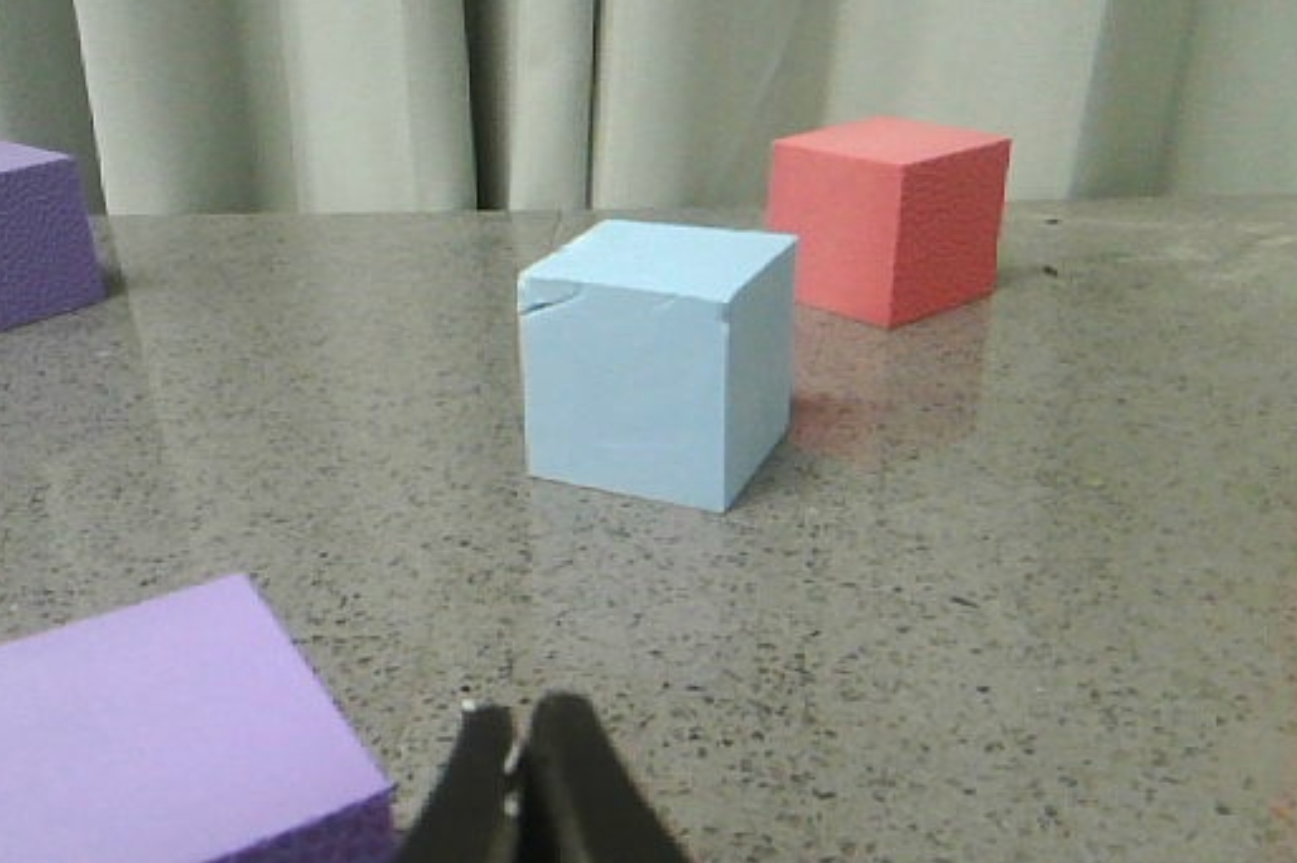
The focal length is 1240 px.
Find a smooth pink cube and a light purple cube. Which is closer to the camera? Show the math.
Smooth pink cube: pixel (894, 200), depth ≈ 43.1 cm
Light purple cube: pixel (109, 823), depth ≈ 14.7 cm
Compare the depths: 14.7 < 43.1
Closer to the camera: light purple cube
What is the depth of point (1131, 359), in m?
0.413
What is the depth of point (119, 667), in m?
0.176
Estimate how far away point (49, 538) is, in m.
0.337
